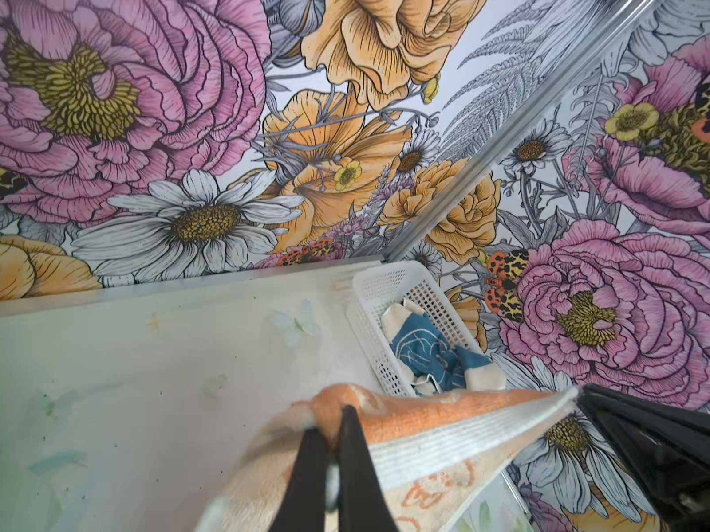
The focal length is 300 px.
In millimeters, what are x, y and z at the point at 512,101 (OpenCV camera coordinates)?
(310, -306, 609)

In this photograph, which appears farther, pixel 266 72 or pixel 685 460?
pixel 266 72

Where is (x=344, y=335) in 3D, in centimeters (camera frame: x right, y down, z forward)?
(-2.7, 14.1, 65.6)

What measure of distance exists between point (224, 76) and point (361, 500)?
37.1cm

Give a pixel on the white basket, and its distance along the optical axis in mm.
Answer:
(388, 280), 737 mm

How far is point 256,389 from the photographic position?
494mm

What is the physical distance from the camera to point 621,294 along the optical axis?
58.2 cm

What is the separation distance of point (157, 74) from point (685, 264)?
2.577ft

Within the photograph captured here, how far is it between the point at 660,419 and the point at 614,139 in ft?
1.78

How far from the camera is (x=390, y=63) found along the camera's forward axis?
15.78 inches

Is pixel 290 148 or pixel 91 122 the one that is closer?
pixel 91 122

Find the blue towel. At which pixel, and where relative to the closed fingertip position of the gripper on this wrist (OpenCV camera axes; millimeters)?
(420, 350), offset (153, 131, 602)

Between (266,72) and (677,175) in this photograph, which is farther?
(677,175)

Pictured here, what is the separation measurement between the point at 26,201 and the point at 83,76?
164 mm

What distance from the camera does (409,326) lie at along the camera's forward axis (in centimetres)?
72.8

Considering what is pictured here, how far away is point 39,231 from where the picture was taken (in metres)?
0.34

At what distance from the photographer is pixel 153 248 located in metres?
0.45

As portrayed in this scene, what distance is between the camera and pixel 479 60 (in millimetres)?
475

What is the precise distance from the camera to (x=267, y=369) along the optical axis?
52.3 centimetres
